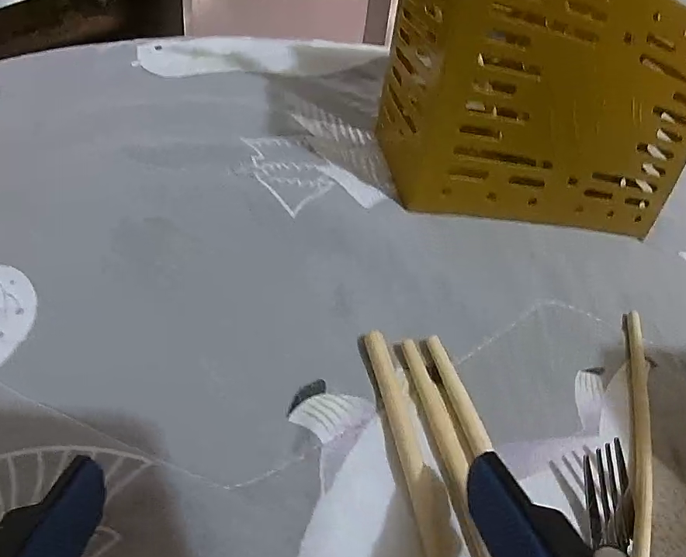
In terms of distance to the camera, between the spot at column 163, row 255 and the spot at column 636, row 198 the larger belongs to the spot at column 636, row 198.
The depth of the spot at column 336, row 244 is eighteen centimetres.
The spot at column 313, row 338 is at a depth of fifteen centimetres.
Seen from the camera, the spot at column 490, row 323 lies at a depth of seventeen centimetres.
The 3D distance between the spot at column 465, row 80 and the spot at column 336, row 244 comes to eight centimetres.
